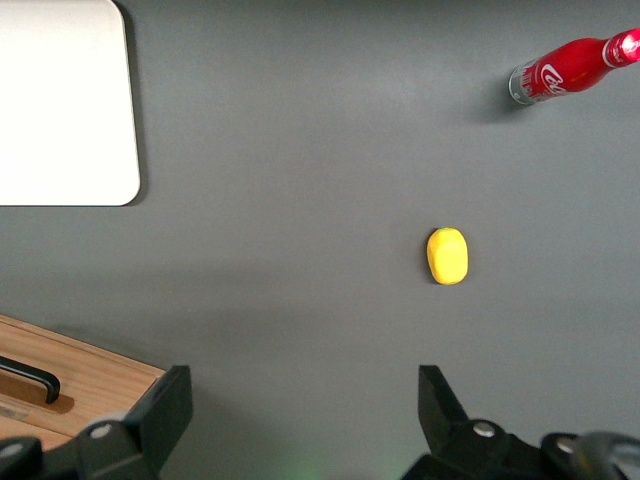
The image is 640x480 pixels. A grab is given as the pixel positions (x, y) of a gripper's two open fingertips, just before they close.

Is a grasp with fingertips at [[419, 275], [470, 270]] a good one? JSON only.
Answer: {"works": true}

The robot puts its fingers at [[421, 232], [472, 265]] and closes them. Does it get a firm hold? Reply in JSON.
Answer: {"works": true}

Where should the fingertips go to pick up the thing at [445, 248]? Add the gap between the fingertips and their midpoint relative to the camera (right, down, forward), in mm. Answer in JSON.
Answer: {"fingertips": [[419, 256], [469, 252]], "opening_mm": 70, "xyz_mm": [168, 20, 539]}

